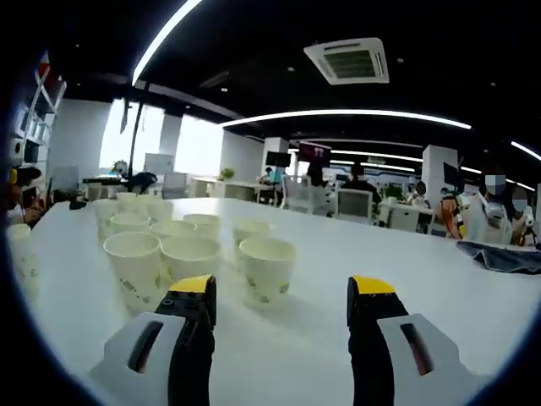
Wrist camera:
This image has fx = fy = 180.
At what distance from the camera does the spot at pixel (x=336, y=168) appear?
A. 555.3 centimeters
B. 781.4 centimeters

A

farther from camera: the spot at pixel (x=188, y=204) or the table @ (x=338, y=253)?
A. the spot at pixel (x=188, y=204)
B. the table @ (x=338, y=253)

A

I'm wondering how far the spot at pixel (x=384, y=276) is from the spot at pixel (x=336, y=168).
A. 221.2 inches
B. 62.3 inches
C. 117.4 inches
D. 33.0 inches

A

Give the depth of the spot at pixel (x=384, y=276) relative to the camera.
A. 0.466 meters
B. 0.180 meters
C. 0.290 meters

C

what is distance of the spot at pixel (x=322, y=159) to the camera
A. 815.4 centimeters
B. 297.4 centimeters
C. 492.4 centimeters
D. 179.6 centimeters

B

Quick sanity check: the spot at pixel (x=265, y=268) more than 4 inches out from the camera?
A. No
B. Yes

B

